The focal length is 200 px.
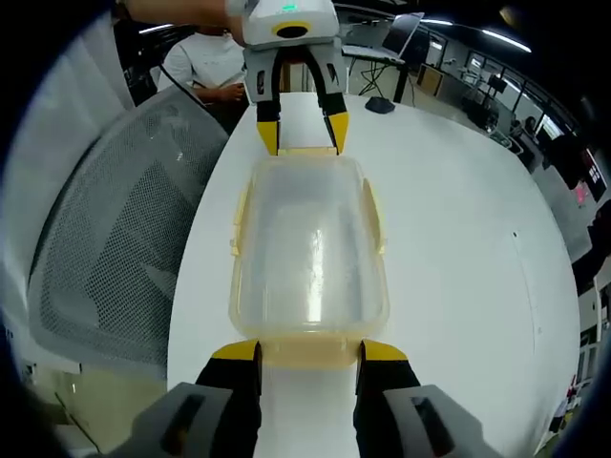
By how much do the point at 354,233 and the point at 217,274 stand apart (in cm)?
16.1

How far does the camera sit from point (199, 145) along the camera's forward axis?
0.976 feet

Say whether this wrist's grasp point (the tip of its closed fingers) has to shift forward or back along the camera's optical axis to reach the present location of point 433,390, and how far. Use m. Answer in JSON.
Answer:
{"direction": "back", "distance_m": 0.082}

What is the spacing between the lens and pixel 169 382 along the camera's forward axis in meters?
0.145

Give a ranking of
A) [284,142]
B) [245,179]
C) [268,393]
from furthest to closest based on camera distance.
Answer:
[284,142] → [245,179] → [268,393]

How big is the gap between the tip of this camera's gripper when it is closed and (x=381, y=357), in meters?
0.052

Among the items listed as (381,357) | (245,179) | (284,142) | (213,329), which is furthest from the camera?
(284,142)

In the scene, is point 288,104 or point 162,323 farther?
point 288,104

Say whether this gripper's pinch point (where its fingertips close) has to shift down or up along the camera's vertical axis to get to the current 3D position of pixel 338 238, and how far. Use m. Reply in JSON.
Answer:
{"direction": "up", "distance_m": 0.060}

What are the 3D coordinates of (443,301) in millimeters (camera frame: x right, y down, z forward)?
(167, 72, 198)

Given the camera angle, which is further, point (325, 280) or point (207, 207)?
point (207, 207)

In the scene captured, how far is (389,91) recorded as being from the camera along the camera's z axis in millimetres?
1950

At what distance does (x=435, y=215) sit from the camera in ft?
0.856

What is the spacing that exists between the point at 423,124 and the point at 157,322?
2.327ft

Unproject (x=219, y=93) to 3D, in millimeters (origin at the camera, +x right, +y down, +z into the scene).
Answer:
(-361, -610, 596)

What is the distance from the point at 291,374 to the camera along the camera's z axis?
6.46 inches

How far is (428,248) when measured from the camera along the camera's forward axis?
0.233 meters

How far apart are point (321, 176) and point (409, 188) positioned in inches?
5.90

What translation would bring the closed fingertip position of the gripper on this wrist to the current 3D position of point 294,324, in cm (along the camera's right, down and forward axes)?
(-2.3, 2.0, 4.5)

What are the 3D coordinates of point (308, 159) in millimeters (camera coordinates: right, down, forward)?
(2, -90, 204)

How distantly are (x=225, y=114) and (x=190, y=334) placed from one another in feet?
2.634

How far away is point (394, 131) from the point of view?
1.238ft

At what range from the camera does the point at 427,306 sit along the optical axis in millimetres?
196

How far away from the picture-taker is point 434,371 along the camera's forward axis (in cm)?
15.8

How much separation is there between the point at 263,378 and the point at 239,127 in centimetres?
44.7

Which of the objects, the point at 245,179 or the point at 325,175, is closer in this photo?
the point at 325,175

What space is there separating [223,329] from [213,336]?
0.049 feet
